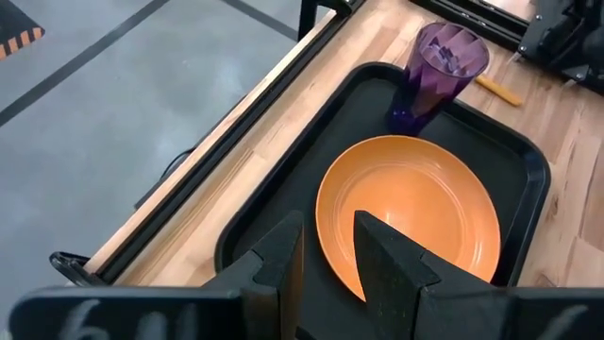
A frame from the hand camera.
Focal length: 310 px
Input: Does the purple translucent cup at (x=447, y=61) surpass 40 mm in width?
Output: Yes.
